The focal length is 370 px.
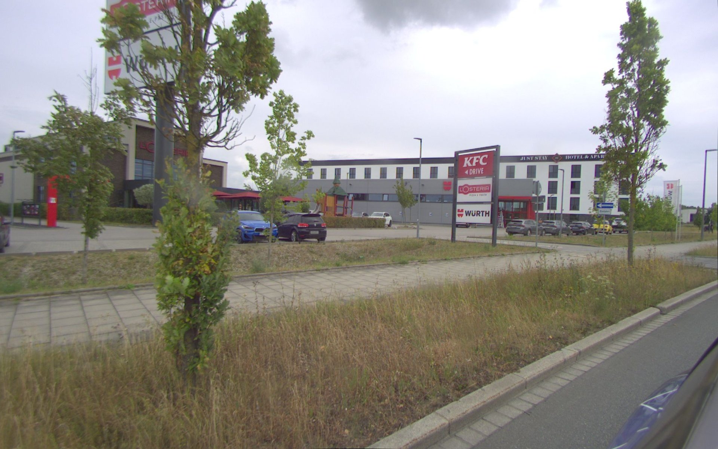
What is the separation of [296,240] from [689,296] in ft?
47.6

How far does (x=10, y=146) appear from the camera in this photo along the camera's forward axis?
890 cm

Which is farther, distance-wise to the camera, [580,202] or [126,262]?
[580,202]

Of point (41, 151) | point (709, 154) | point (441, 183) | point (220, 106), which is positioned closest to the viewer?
point (220, 106)

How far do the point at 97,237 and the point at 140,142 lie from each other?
21.3 metres

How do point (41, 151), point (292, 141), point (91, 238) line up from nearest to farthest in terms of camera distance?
point (41, 151) < point (292, 141) < point (91, 238)

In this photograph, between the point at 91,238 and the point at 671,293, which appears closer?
the point at 671,293

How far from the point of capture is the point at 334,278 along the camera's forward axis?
7.91m

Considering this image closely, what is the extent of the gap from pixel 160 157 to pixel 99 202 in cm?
1129

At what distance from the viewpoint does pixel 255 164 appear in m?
13.5

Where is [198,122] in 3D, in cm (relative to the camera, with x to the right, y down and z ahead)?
(-127, -76, 302)

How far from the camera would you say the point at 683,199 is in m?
49.5

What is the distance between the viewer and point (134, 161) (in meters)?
35.8

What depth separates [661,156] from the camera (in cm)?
968

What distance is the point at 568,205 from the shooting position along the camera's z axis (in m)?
75.0

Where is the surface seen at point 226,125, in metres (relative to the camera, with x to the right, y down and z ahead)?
(-1.03, -0.73, 3.01)

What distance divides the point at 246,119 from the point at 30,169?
30.1 ft

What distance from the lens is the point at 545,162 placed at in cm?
7662

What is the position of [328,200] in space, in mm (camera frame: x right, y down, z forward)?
(-2597, -1882, 36835)

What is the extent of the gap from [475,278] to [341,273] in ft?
9.58

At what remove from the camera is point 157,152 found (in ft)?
86.1

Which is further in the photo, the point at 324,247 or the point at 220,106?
the point at 324,247

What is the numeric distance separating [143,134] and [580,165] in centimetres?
7652
